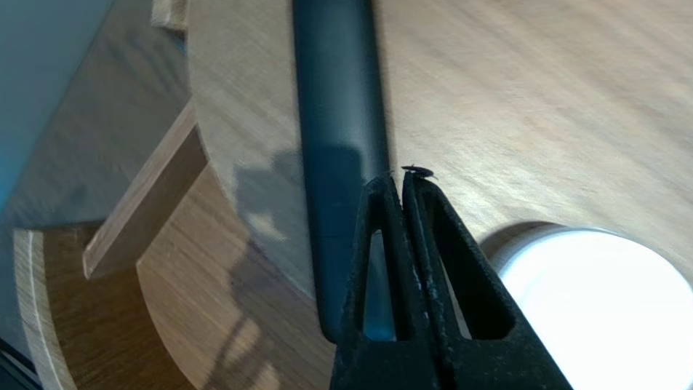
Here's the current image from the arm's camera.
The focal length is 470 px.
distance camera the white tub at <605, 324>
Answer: Close to 20.6 centimetres.
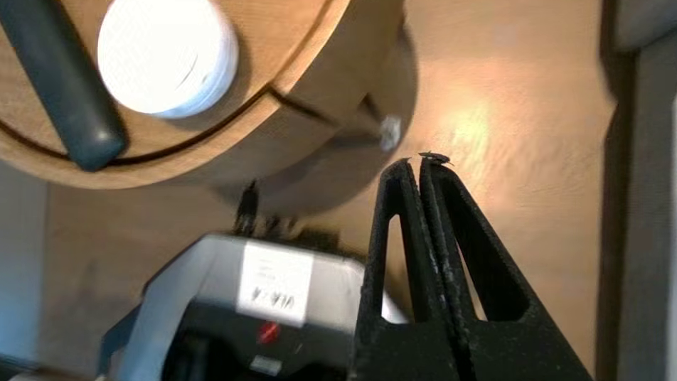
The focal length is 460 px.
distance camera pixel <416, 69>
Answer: Close to 86.4 centimetres.
